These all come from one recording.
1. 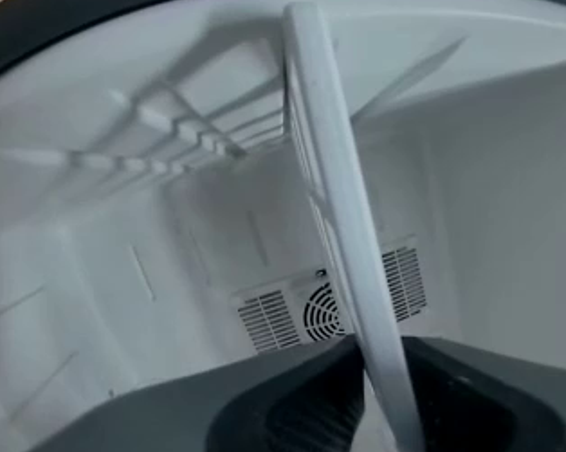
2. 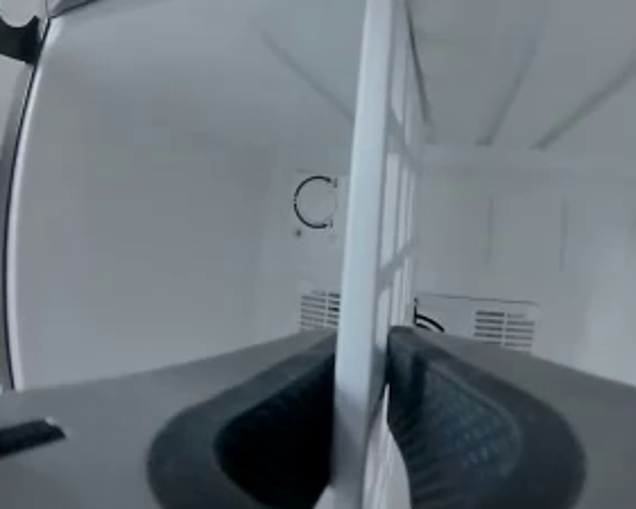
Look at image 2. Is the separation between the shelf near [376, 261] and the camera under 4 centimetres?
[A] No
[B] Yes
[A]
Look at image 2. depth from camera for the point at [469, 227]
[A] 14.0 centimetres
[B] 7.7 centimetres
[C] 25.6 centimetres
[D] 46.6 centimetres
[C]
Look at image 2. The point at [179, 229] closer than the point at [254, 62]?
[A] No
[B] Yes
[A]
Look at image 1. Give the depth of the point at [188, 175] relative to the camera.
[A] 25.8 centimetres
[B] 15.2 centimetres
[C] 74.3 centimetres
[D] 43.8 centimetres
[A]
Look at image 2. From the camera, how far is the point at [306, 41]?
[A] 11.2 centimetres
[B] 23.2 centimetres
[A]
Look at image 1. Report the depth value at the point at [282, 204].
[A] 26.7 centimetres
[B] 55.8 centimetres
[A]
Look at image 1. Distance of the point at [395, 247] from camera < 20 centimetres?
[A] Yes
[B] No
[B]
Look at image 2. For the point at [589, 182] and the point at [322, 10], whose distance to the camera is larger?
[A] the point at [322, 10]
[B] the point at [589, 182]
[B]
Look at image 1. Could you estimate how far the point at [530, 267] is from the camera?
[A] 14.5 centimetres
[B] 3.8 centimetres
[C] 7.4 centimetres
[A]
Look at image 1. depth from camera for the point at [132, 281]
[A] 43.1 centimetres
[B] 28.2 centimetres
[B]
